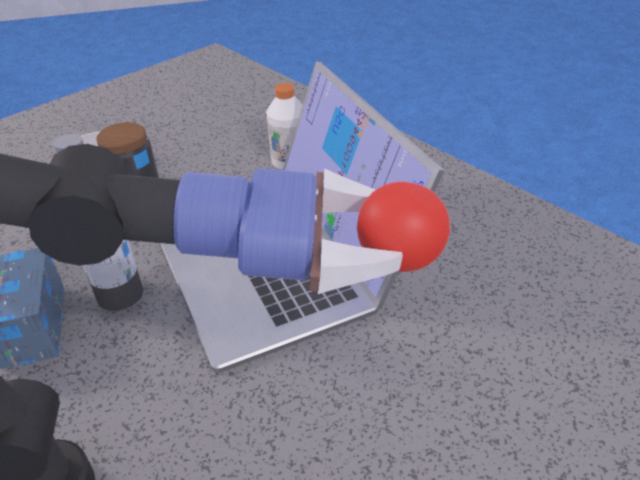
Prompt: which of the box near column 29, row 308 and the bottle near column 282, row 122 does the camera see from farther away
Answer in a sentence.
Response: The bottle, it's more distant.

Prompt: From the camera, how far is the surface at column 9, row 207? Answer in metres. No need to be exact. Tell me briefly.
Response: Close to 0.40 meters.

Prompt: How far off is the surface at column 16, row 145 from whoever took this picture? Answer in metres. No need to be exact. Tell me briefly.
Response: 1.11 meters from the camera.

Prompt: Which object, the surface at column 98, row 136 or the surface at column 538, row 51, has more distance to the camera? Answer in a sentence.
Response: The surface at column 538, row 51 is more distant.

Prompt: Checking: how far is the surface at column 61, row 317 from my camera right now? Answer in metres. No need to be exact. Tell me briefly.
Response: 0.78 meters, roughly.

Prompt: how far away is the surface at column 445, row 293 from the camera in this shot
Answer in metres. No need to be exact. Answer in a sentence.
Response: It's 0.79 meters away.

Prompt: Depth estimate for the surface at column 315, row 125, please. Answer in metres. No need to be exact. Answer in a sentence.
Response: I'd say 0.89 meters.

Prompt: Give me the direct distance from the bottle near column 282, row 122 to the box near column 29, row 308. Answer in metres. No need to be exact. Tell me briefly.
Response: roughly 0.46 meters

